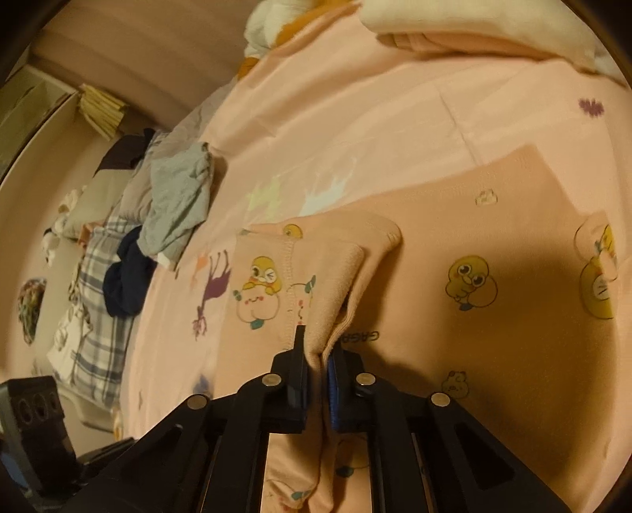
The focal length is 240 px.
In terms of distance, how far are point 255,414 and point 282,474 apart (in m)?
0.081

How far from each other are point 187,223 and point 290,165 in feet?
0.849

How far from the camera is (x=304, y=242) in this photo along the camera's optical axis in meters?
0.142

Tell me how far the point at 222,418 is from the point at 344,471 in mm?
77

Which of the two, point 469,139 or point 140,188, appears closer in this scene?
point 469,139

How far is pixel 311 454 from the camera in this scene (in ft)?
0.315

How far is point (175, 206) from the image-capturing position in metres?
0.416

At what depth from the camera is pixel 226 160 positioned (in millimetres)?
425

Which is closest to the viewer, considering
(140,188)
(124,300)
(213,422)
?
(213,422)

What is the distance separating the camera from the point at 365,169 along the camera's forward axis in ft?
0.576

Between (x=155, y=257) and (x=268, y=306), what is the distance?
0.487m

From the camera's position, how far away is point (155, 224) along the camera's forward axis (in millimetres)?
467

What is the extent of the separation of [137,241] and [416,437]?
25.08 inches

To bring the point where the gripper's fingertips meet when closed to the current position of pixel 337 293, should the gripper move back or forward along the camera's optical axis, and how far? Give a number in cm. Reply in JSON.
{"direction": "back", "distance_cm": 2.3}

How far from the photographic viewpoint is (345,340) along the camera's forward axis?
12.1cm

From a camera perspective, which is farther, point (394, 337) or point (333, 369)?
point (394, 337)

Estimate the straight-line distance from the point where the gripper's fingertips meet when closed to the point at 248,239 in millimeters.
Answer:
89

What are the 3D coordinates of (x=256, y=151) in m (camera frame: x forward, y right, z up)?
(0.366, -0.099, 0.201)

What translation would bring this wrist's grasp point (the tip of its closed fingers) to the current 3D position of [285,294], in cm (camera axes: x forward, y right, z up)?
(1.3, -1.9, 2.2)

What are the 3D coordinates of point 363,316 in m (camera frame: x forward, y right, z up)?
(0.121, 0.024, -0.023)

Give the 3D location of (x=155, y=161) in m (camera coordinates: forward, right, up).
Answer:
(0.453, -0.390, 0.266)

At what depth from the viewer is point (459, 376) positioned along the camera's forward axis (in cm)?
8.1

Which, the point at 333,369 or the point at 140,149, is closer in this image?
the point at 333,369

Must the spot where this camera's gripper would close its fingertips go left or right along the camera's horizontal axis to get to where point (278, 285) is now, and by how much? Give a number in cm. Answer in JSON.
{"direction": "left", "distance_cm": 2.4}

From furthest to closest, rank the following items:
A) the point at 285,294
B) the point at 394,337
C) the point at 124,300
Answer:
the point at 124,300 > the point at 285,294 > the point at 394,337

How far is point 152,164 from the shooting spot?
0.455 meters

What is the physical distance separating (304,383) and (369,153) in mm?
175
